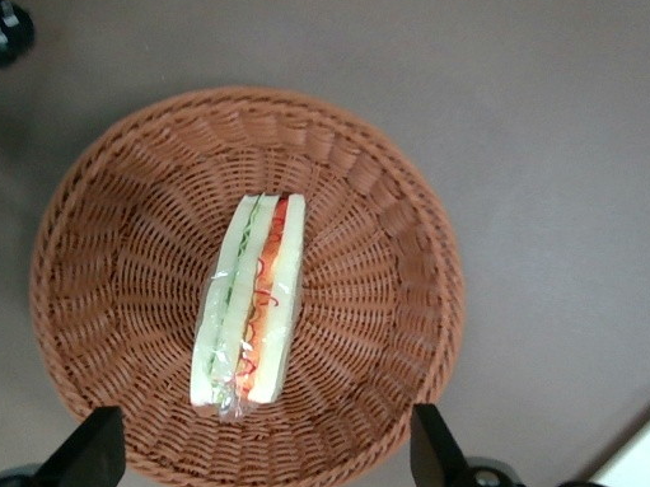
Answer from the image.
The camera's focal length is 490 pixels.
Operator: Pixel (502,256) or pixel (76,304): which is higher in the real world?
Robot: It's pixel (76,304).
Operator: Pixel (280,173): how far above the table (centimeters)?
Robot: Its height is 1.7cm.
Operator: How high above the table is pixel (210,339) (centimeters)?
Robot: It's 11.0cm up.
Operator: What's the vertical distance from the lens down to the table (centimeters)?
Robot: The camera is at 37.8cm.
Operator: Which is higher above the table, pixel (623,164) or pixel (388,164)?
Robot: Pixel (388,164) is higher.
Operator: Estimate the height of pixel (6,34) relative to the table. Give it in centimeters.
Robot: It's 2.5cm up.
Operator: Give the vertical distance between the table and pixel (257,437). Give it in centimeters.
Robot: Its height is 2.0cm.
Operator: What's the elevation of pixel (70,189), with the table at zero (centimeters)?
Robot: It's 5.7cm up.
